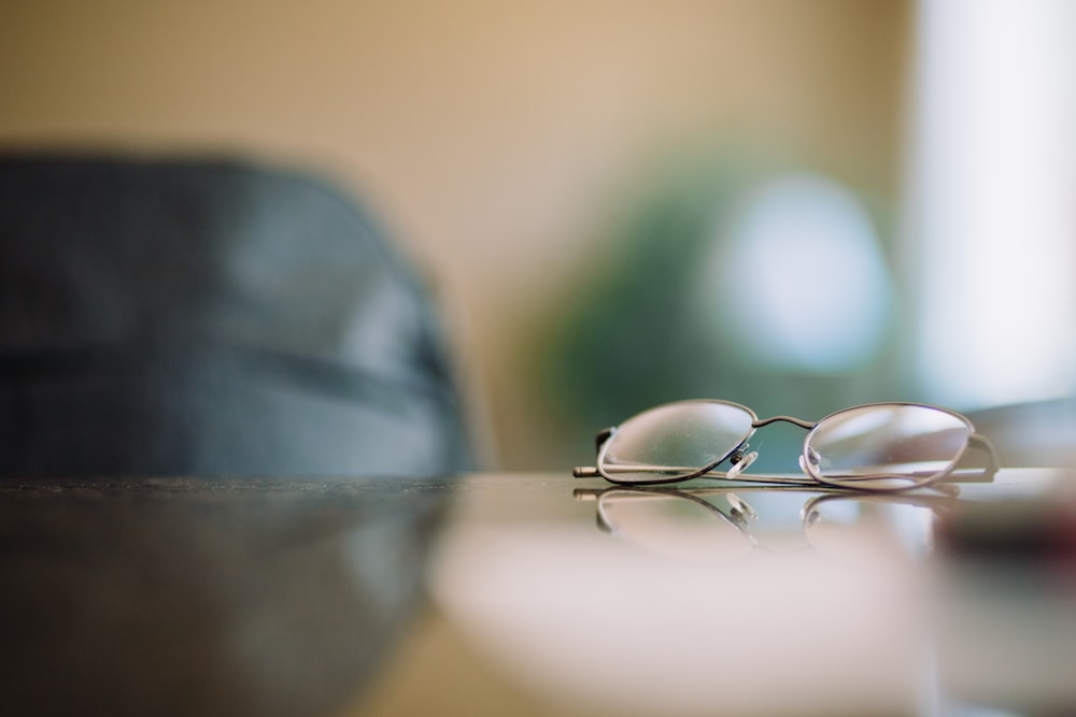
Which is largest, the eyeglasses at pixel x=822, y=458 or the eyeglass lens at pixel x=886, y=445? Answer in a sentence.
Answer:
Comparing the eyeglasses at pixel x=822, y=458 with the eyeglass lens at pixel x=886, y=445 by longest dimension, the larger is the eyeglasses.
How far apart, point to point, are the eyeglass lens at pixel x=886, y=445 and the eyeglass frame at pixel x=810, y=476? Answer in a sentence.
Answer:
The eyeglass lens at pixel x=886, y=445 and the eyeglass frame at pixel x=810, y=476 sit about 1.0 inches from each other.
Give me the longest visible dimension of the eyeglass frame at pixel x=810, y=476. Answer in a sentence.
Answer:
At its longest, the eyeglass frame at pixel x=810, y=476 measures roughly 5.3 inches.
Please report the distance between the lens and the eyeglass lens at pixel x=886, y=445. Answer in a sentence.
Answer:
Measured from the camera, the eyeglass lens at pixel x=886, y=445 is 15.8 inches away.
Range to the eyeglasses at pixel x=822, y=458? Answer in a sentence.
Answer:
Relative to the camera, the eyeglasses at pixel x=822, y=458 sit at a depth of 15.7 inches.
